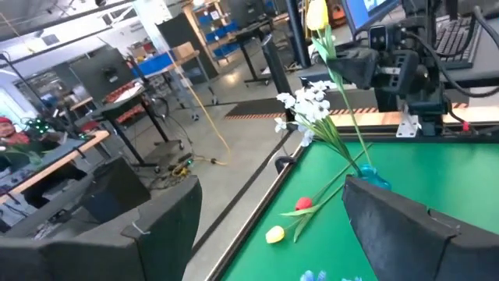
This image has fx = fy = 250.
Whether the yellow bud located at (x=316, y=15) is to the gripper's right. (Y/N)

Y.

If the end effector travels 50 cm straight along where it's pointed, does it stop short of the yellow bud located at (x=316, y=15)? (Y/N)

N.

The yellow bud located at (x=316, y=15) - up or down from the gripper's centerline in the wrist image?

up

